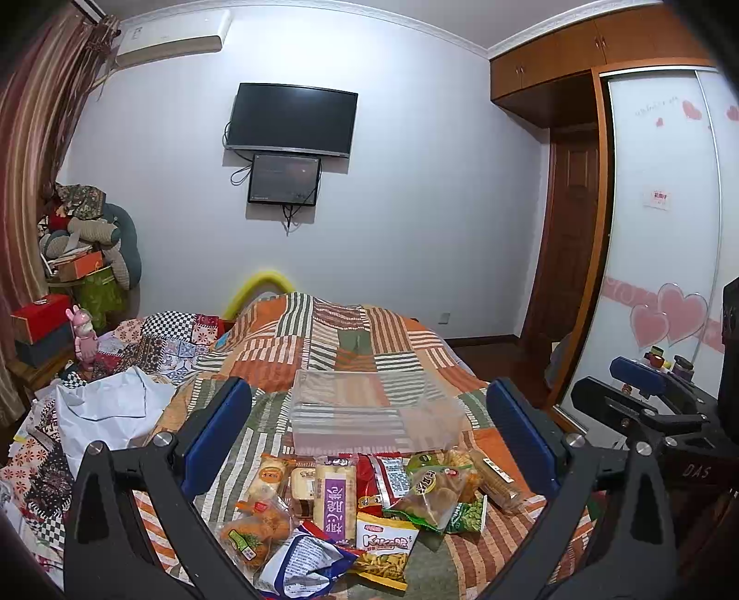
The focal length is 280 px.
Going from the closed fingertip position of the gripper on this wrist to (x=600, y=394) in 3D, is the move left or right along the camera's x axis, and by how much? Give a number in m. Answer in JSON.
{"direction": "right", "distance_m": 0.114}

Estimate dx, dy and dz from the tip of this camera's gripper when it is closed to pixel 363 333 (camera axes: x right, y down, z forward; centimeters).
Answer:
(-2.2, 7.7, 75.7)

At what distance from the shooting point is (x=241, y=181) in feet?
4.656

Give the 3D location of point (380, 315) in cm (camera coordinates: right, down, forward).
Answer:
(3.5, 6.2, 99.4)

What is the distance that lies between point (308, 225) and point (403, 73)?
124.1 centimetres

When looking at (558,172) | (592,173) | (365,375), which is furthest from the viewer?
(558,172)

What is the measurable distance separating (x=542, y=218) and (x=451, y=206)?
93.9 centimetres

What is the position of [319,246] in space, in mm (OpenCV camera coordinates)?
(-305, -313, 1676)

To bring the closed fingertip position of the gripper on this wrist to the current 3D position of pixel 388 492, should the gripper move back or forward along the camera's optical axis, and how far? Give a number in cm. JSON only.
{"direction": "forward", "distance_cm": 14.6}

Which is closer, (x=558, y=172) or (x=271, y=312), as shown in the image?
(x=271, y=312)

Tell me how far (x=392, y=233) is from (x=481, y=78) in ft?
4.960

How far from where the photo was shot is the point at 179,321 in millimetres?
940

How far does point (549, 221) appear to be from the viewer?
1986mm

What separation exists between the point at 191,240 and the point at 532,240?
258.2cm

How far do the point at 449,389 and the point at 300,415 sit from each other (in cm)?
33.1

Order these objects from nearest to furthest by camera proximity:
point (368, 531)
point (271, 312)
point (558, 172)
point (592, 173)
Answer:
point (368, 531) < point (271, 312) < point (592, 173) < point (558, 172)

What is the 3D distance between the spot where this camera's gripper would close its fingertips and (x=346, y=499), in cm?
20.4

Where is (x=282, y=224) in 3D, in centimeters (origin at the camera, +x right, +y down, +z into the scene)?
(-51.4, -43.4, 156.7)

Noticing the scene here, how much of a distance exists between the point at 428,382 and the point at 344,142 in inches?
55.09

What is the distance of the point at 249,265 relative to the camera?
62.01 inches

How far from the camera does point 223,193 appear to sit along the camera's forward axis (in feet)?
4.607

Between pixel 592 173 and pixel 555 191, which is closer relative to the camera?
pixel 592 173

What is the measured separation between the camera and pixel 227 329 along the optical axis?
3.373 ft

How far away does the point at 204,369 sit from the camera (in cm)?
59.8

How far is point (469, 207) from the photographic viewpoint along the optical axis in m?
1.893

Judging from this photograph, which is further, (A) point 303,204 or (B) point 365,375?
(A) point 303,204

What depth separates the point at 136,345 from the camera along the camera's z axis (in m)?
0.804
